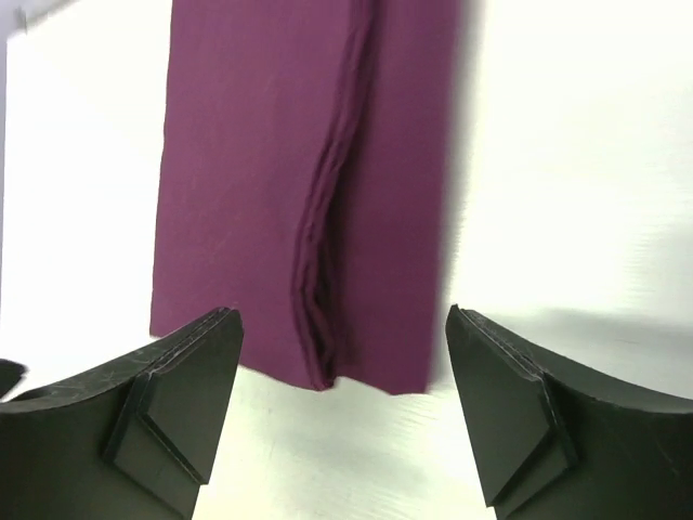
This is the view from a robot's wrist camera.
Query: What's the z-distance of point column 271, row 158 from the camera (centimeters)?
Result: 25.1cm.
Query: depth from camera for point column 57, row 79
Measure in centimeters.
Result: 51.6cm.
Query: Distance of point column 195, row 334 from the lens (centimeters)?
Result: 11.3cm.
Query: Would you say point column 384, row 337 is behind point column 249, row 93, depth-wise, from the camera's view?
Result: No.
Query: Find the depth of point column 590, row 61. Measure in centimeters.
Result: 19.8cm.
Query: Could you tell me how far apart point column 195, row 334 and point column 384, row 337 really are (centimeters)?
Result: 12.4cm.
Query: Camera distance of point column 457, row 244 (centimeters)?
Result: 23.4cm.
